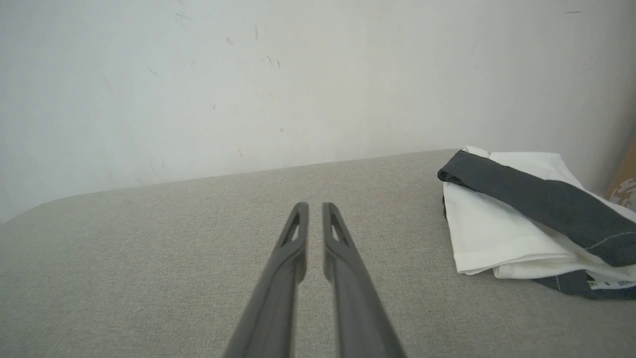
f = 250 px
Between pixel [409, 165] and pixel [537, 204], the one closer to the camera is pixel [537, 204].
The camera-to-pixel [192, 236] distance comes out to 0.310m.
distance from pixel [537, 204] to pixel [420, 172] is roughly 0.206m
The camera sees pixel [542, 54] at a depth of 0.518m.
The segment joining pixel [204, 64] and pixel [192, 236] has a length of 0.421m.
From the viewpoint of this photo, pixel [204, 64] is 0.551m away.
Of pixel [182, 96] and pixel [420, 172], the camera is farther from pixel [182, 96].
